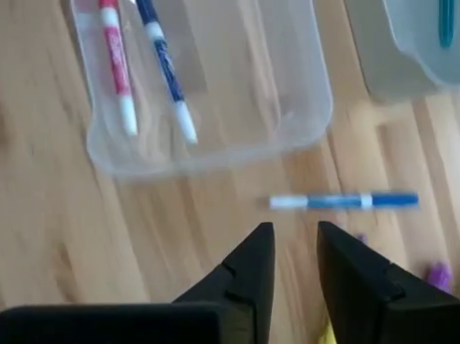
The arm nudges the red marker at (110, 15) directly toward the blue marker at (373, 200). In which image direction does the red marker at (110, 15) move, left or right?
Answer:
right
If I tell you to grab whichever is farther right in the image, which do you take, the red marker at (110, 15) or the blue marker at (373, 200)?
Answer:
the blue marker
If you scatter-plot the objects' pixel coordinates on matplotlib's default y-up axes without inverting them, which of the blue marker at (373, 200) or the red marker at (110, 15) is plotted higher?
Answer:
the blue marker
